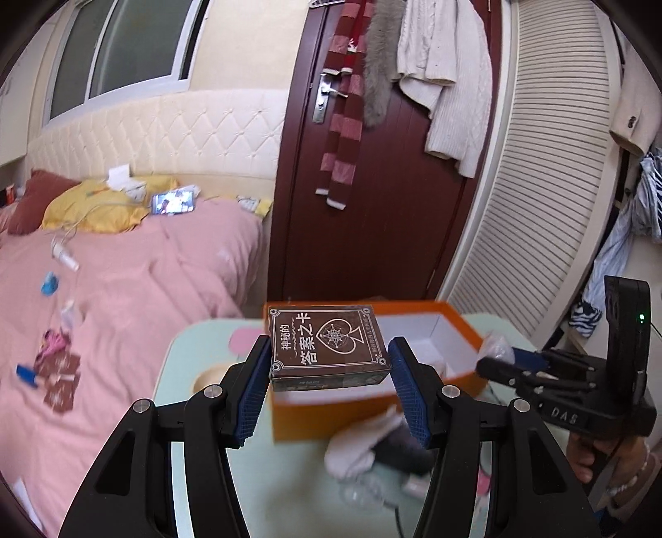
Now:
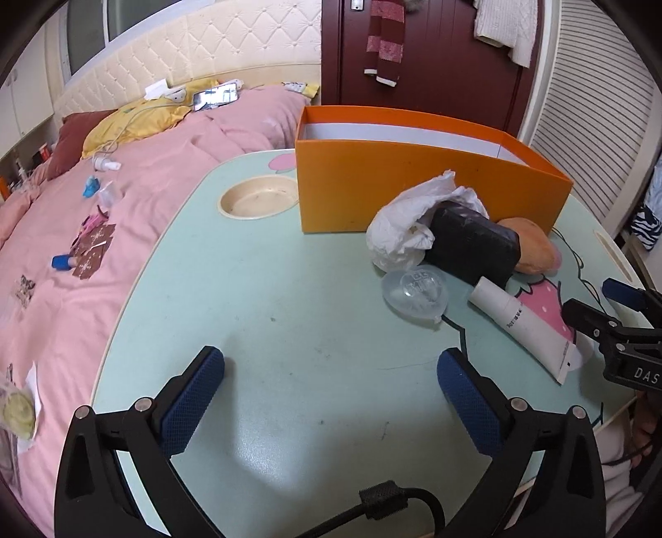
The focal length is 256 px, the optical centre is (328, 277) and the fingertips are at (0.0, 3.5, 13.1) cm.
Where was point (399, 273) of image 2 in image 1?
[349, 483]
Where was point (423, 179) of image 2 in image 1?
[370, 414]
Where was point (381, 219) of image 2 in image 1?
[337, 453]
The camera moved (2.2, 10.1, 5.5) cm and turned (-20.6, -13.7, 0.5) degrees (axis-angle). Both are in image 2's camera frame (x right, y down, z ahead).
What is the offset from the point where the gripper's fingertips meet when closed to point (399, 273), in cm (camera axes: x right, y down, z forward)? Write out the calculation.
Same point in image 1: (349, 483)
Lens distortion: too large to triangulate
Depth by eye ≈ 14.2 cm
Right of the camera = (x - centre x) × depth / focal length = (399 - 328) × 14.2 / 256 = 3.9 cm
Down from the camera = (y - centre y) × depth / focal length = (273 - 277) × 14.2 / 256 = -0.2 cm
From the fingertips = (right, down, depth) - fingertips = (3.9, -0.2, 14.2) - (0.0, 3.5, 13.1) = (3.9, -3.7, 1.1) cm
Would closing now pinch that exact spot? no
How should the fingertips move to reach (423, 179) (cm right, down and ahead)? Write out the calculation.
Same point in image 1: (370, 414)
Lens distortion: too large to triangulate
Depth by eye ≈ 15.0 cm
Right of the camera ≈ 6.2 cm
Down from the camera ≈ -6.4 cm
From the fingertips = (right, down, depth) - fingertips = (6.2, -6.4, 15.0) - (0.0, 3.5, 13.1) = (6.2, -9.9, 1.9) cm
Would closing now pinch that exact spot? no
